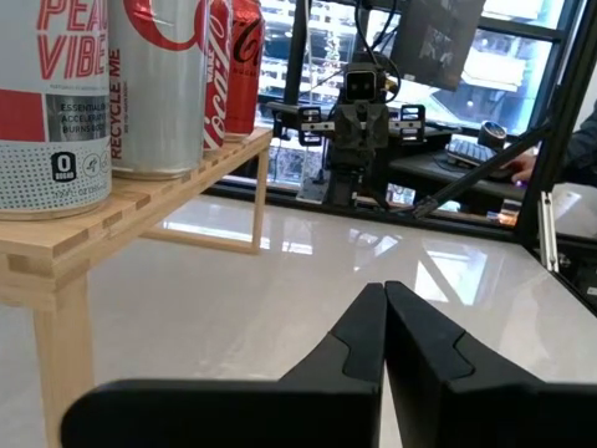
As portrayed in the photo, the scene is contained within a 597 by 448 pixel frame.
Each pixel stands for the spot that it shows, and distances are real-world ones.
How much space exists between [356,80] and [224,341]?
0.415 meters

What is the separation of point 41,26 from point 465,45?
52.88 inches

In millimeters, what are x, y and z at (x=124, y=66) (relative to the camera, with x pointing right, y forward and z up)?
(-84, 205, 77)

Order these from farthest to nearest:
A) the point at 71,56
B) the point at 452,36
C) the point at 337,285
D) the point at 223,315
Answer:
1. the point at 452,36
2. the point at 337,285
3. the point at 223,315
4. the point at 71,56

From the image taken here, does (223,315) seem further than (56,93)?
Yes

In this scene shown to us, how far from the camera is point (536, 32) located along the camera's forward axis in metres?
3.216

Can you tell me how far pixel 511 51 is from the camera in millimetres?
3289

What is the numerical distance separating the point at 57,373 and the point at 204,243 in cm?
40.1

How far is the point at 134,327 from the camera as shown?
1.249 feet

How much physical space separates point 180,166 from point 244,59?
167 millimetres

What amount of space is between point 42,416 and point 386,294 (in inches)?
11.39

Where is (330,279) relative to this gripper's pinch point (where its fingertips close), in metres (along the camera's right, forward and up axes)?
(0.020, 0.405, -0.051)

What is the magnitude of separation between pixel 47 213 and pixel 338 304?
340mm

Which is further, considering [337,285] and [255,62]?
[337,285]

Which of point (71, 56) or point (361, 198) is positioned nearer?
point (71, 56)

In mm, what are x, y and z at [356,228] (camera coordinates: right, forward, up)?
(103, 703, -8)

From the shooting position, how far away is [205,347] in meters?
0.363

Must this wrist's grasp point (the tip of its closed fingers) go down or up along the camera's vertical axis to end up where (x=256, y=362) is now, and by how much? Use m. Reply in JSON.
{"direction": "down", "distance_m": 0.100}

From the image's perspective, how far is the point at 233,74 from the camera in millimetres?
358

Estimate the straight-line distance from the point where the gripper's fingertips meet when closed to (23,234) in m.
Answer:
0.128

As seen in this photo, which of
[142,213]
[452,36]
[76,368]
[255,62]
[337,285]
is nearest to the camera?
[76,368]

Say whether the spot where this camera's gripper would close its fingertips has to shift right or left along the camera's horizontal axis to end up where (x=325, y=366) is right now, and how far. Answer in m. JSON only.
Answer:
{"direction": "left", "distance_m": 0.018}

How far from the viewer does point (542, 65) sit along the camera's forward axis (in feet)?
10.711

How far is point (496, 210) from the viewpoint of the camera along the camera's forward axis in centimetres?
93.0

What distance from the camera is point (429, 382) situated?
0.060 metres

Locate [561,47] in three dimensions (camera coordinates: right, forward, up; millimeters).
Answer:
(2238, 3192, 1502)

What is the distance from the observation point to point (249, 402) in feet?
0.116
